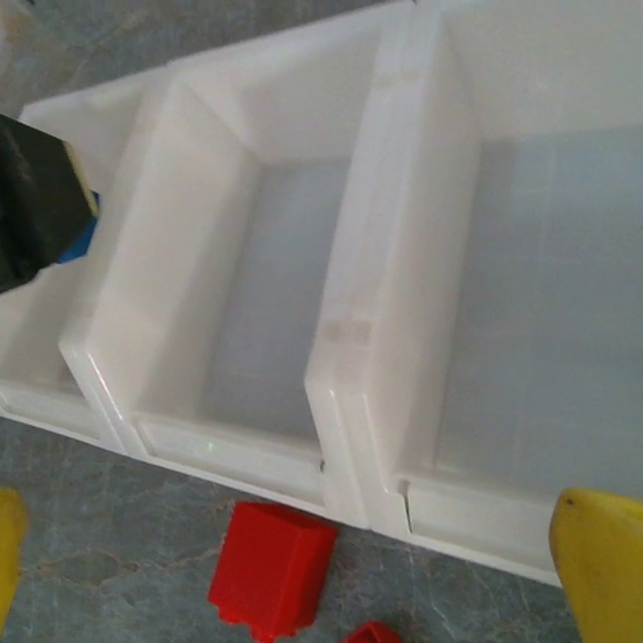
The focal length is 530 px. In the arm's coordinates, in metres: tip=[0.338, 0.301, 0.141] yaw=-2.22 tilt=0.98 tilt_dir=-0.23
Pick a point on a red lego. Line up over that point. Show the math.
Red lego: at (276, 549)
Spot straight below the gripper: (430, 525)
Error right in the image ≈ -0.061 m
Error up in the image ≈ -0.007 m
Image right, in the arm's axes = (cos(yaw), sin(yaw)) = (cos(-2.22), sin(-2.22)) = (-0.605, -0.797)
Image up, in the arm's axes = (-sin(yaw), cos(yaw)) = (0.797, -0.605)
Move = error right * image right + error up * image up = -0.061 * (-0.605, -0.797) + (-0.007) * (0.797, -0.605) = (0.031, 0.053) m
New position = tip + move = (0.338, 0.301) + (0.031, 0.053) = (0.369, 0.354) m
Length of the move = sqrt(0.031^2 + 0.053^2) = 0.061 m
Lined up to begin with (within 0.02 m)? 0.061 >= 0.02, so no
